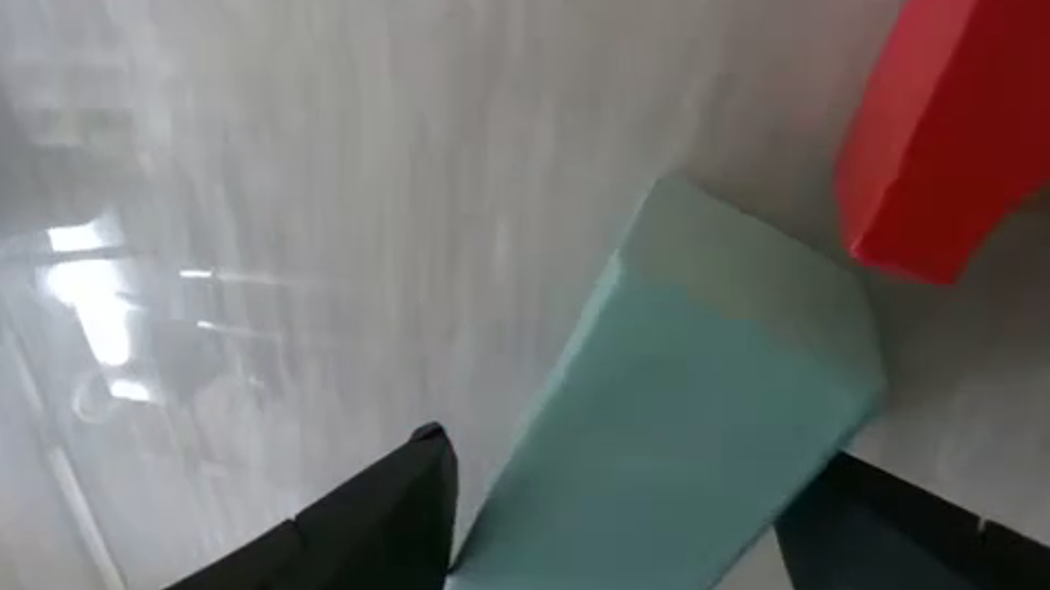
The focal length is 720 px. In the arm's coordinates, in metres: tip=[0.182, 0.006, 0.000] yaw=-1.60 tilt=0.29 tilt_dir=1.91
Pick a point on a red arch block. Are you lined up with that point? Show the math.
Red arch block: at (998, 86)
Going straight down, the gripper lands at: (618, 458)
Offset right in the image ~ 0.032 m
Offset up in the image ~ 0.059 m
Image right, in the arm's axes = (cos(yaw), sin(yaw)) = (cos(-1.60), sin(-1.60)) = (-0.029, -1.000)
Image up, in the arm's axes = (-sin(yaw), cos(yaw)) = (1.000, -0.029)
Move = offset right * image right + offset up * image up = 0.032 * (-0.029, -1.000) + 0.059 * (1.000, -0.029) = (0.058, -0.034) m
Target = tip + move = (0.182, 0.006) + (0.058, -0.034) = (0.240, -0.028) m
Length of the move = sqrt(0.058**2 + (-0.034)**2) = 0.067 m
Lined up (within 0.02 m)? 0.067 >= 0.02, so no
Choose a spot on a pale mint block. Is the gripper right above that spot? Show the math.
Pale mint block: at (670, 452)
Going straight down, the gripper lands at: (618, 458)
Offset right in the image ~ 0.010 m
Offset up in the image ~ 0.020 m
Image right, in the arm's axes = (cos(yaw), sin(yaw)) = (cos(-1.60), sin(-1.60)) = (-0.029, -1.000)
Image up, in the arm's axes = (-sin(yaw), cos(yaw)) = (1.000, -0.029)
Move = offset right * image right + offset up * image up = 0.010 * (-0.029, -1.000) + 0.020 * (1.000, -0.029) = (0.020, -0.011) m
Target = tip + move = (0.182, 0.006) + (0.020, -0.011) = (0.202, -0.005) m
Length of the move = sqrt(0.020**2 + (-0.011)**2) = 0.023 m
Lined up (within 0.02 m)? 0.023 >= 0.02, so no
